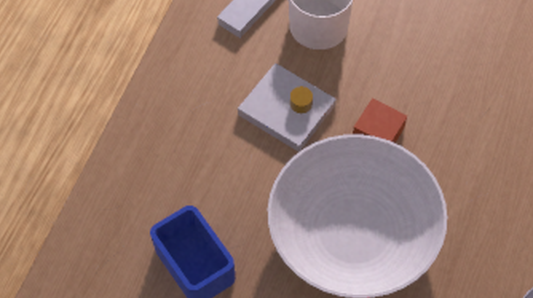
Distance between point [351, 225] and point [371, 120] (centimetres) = 11.0
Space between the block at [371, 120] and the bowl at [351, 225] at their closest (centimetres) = 1.4
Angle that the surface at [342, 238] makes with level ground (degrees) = 0
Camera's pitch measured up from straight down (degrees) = 29
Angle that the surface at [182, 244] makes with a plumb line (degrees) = 89
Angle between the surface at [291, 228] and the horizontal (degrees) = 42
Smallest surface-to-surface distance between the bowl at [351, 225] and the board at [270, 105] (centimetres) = 3.2
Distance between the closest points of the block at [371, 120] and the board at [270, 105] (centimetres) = 3.4
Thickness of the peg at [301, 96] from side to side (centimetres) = 2.3
